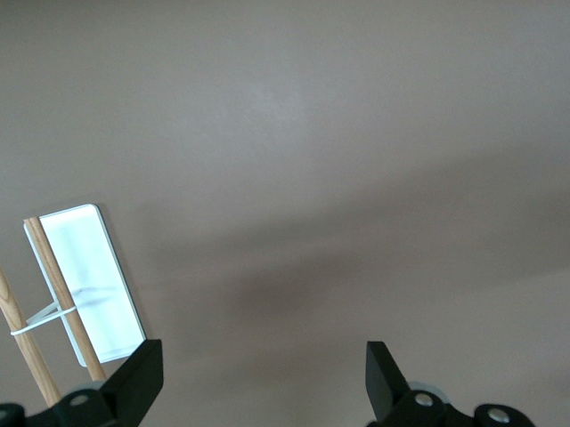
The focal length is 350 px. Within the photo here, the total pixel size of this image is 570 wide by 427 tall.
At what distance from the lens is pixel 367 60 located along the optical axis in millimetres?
477

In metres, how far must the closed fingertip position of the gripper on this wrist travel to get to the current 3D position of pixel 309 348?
0.41

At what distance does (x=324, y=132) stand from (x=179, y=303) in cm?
33.6

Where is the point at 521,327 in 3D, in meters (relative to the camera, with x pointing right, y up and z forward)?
(0.386, -0.183, 0.564)

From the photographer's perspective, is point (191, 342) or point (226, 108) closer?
point (226, 108)

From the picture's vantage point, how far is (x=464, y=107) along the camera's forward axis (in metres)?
0.49

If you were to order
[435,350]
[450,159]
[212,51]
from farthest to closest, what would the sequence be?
[435,350] > [450,159] > [212,51]

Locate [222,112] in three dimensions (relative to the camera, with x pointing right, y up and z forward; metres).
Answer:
(-0.091, 0.146, 0.478)

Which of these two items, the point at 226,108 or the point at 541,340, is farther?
the point at 541,340

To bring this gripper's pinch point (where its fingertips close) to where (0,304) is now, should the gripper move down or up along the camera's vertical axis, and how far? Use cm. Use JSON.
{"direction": "down", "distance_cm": 3.4}

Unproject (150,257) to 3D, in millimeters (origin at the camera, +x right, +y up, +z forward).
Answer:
(-202, -60, 509)

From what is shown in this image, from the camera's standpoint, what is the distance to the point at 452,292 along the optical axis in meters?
0.55

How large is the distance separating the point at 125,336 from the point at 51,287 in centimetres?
15.3

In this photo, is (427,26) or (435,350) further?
(435,350)

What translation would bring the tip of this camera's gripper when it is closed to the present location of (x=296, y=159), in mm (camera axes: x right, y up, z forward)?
(22, 145, 332)

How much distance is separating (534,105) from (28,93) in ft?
2.33

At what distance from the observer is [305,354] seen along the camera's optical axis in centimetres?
55.2

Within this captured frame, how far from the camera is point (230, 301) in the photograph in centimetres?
52.9

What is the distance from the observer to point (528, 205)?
0.53 meters

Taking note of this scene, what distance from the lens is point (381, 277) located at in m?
0.54

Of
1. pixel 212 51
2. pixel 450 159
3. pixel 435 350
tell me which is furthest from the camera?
pixel 435 350

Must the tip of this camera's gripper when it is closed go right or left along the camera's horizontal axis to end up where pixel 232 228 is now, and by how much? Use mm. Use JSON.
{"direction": "left", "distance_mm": 72}

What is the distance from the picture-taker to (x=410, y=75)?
48.3 cm

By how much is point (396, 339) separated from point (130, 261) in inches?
17.03

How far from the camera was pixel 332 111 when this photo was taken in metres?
0.49

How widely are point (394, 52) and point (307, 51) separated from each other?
0.12 m

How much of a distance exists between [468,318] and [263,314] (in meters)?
0.33
